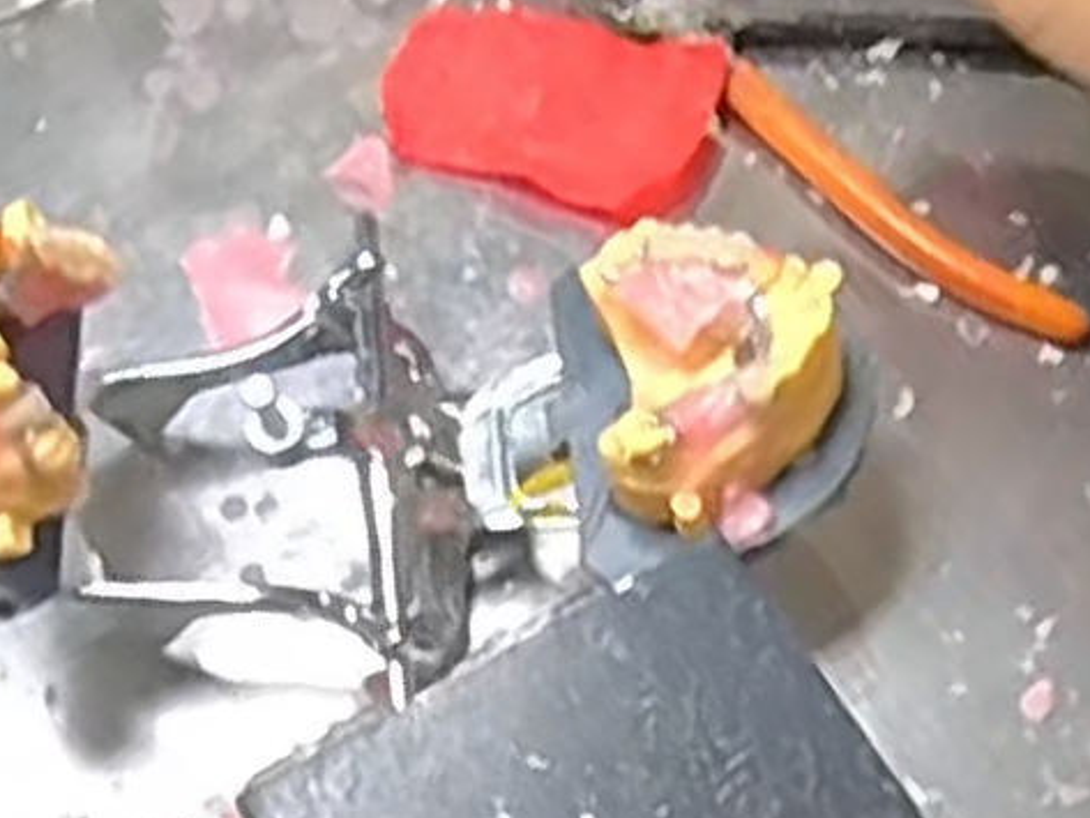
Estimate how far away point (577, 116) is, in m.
0.412
